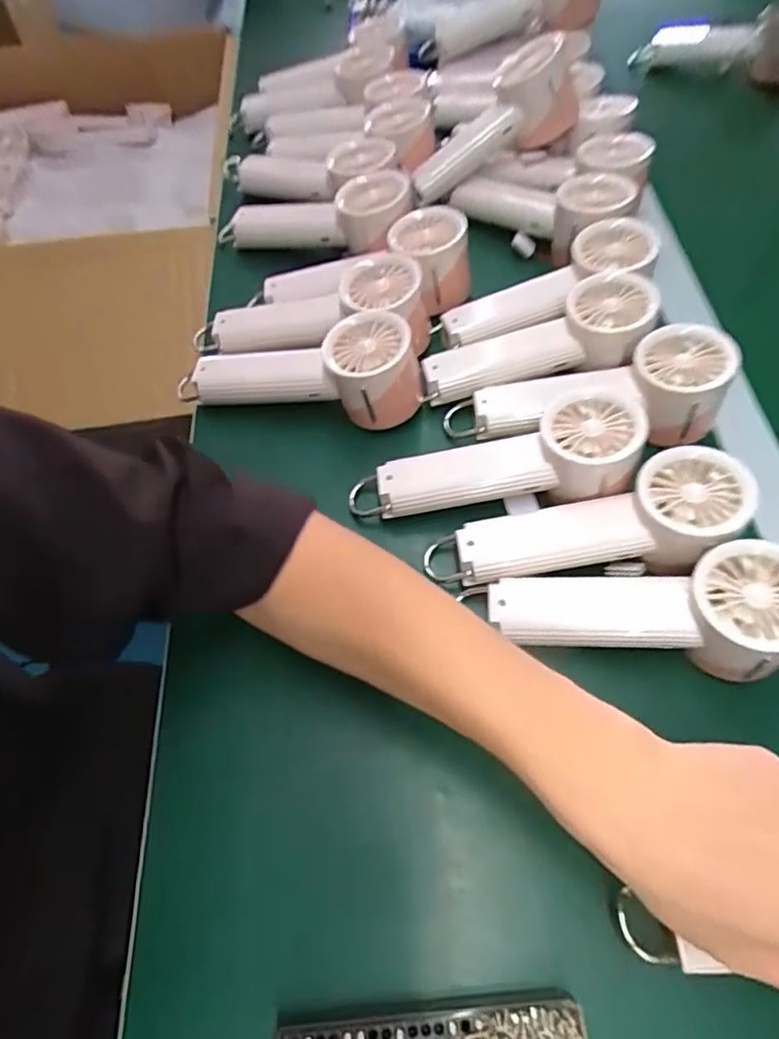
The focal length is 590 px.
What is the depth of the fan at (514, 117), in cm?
54.1
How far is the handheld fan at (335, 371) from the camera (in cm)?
45.4
